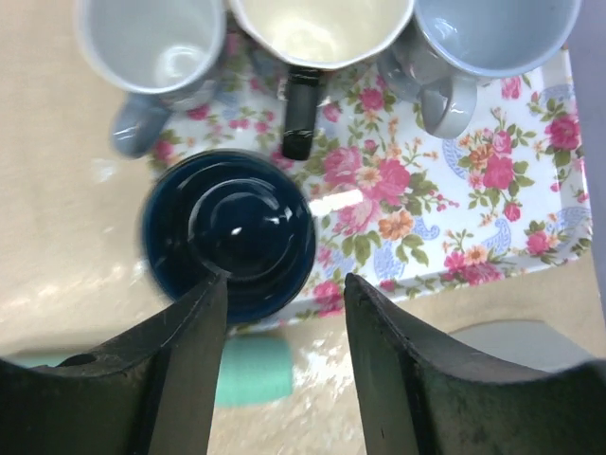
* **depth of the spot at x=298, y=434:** 0.304 m
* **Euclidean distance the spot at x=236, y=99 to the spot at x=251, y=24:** 0.113 m
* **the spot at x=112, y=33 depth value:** 0.201 m
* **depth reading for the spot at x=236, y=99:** 0.283 m
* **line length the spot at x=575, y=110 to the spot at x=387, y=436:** 0.298 m
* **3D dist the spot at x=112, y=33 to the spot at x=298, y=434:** 0.287 m
